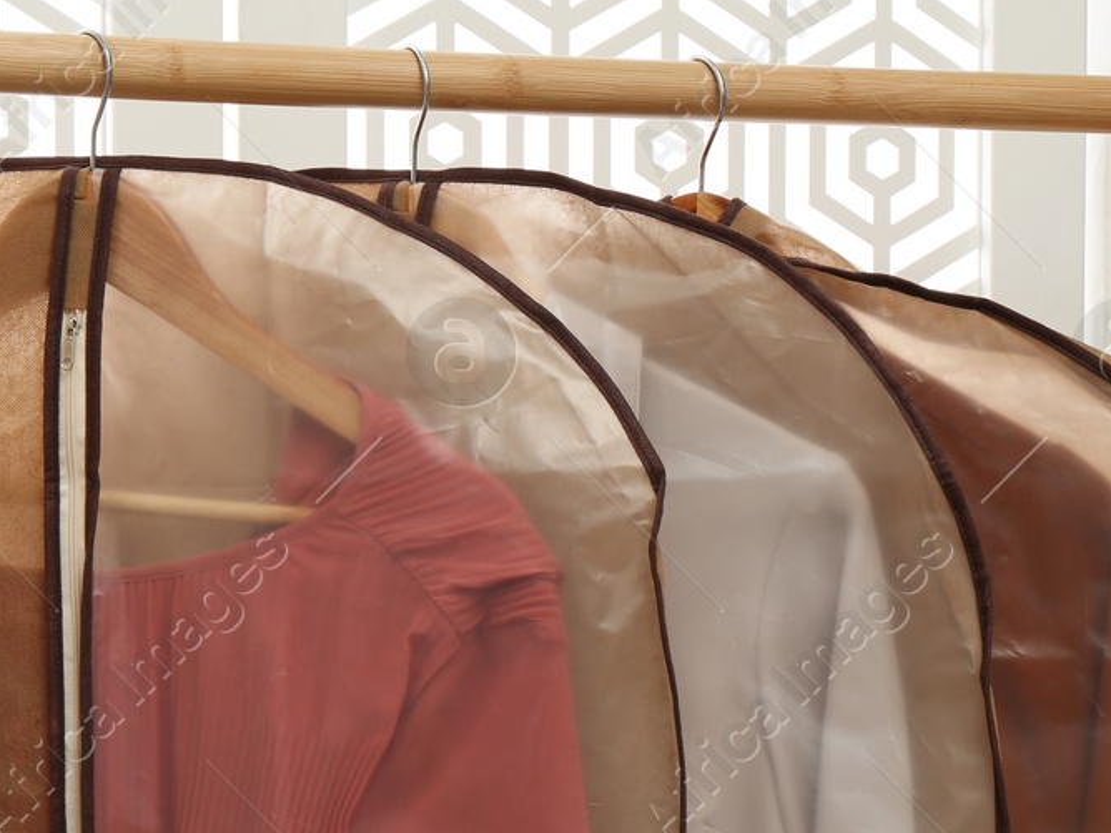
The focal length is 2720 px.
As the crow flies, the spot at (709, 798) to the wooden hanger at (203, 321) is 0.34 m.
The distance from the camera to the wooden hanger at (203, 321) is 1.32 m.
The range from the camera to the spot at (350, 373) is 1.33 m.
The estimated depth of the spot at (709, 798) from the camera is 1.37 m.
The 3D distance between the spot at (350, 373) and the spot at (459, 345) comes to 0.06 m.
